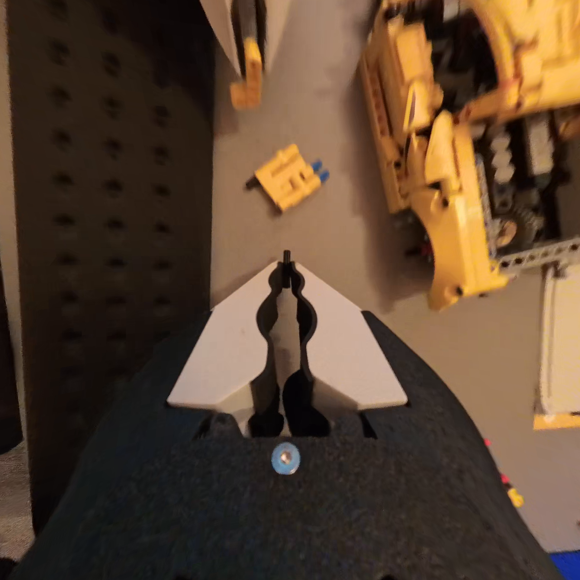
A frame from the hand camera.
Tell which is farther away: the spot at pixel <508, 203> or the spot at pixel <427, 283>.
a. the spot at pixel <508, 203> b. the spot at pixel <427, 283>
b. the spot at pixel <427, 283>
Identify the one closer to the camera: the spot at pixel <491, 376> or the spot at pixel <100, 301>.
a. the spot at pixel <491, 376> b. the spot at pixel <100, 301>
b. the spot at pixel <100, 301>
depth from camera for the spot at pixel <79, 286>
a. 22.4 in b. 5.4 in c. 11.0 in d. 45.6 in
b. 5.4 in
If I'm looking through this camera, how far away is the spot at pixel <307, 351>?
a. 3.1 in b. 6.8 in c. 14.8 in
a. 3.1 in
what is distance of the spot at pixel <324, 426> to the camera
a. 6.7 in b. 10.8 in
a. 6.7 in
